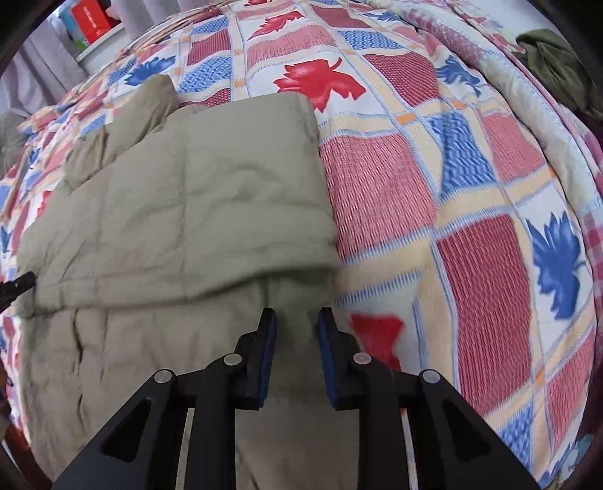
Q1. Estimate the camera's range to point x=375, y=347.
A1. approximately 5.2in

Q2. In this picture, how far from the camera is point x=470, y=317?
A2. approximately 4.9in

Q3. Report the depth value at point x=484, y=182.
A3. approximately 5.8in

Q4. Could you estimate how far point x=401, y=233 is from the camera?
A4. approximately 5.8in

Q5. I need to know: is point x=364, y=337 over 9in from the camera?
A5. no

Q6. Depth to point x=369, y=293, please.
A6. approximately 5.6in

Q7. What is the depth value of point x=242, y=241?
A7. approximately 5.6in

